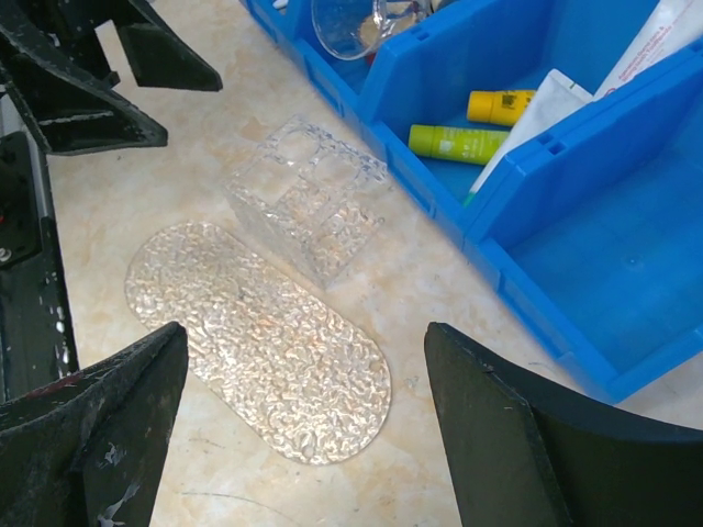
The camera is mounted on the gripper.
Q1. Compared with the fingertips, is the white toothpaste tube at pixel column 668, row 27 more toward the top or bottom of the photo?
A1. The white toothpaste tube at pixel column 668, row 27 is nearer the top of the photo than the fingertips.

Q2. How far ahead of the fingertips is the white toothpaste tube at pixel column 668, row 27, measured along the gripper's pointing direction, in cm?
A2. Something like 28.5 centimeters.

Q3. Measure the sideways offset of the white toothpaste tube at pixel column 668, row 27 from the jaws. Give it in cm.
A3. Maybe 26.7 centimeters right.

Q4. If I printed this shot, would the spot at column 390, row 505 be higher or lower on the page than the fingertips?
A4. The spot at column 390, row 505 is lower in the shot.

